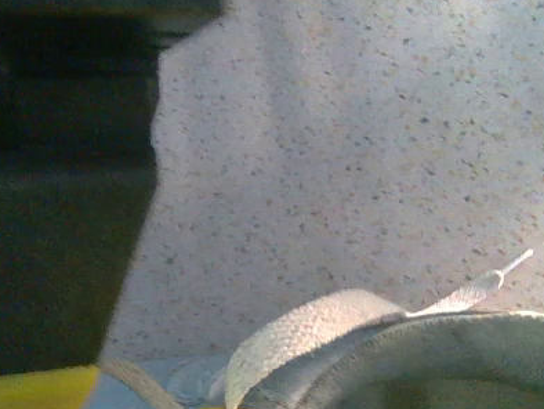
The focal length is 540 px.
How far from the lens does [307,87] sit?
0.983 feet

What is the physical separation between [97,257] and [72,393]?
2.3 cm

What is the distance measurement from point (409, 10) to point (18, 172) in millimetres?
280

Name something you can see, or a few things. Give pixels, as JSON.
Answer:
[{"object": "flat white lace", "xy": [298, 330]}]

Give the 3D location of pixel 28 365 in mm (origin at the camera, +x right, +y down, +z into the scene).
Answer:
(-37, 24, 77)

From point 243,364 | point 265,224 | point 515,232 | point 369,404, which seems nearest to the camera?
point 243,364

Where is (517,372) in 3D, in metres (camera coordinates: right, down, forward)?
(0.065, 0.045, 0.145)

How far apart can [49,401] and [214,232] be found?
19.3 cm

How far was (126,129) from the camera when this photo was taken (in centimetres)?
7.6

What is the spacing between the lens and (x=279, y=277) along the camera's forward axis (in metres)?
0.26

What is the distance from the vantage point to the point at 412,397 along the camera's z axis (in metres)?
0.17

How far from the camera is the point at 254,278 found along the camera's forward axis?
0.846 feet

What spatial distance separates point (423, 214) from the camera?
25.6 cm

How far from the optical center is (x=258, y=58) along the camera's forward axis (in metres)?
0.32

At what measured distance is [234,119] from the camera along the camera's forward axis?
30.0 centimetres

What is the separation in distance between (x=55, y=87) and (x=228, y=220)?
204 millimetres

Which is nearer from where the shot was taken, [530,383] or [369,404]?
[530,383]

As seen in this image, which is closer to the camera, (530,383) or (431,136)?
(530,383)
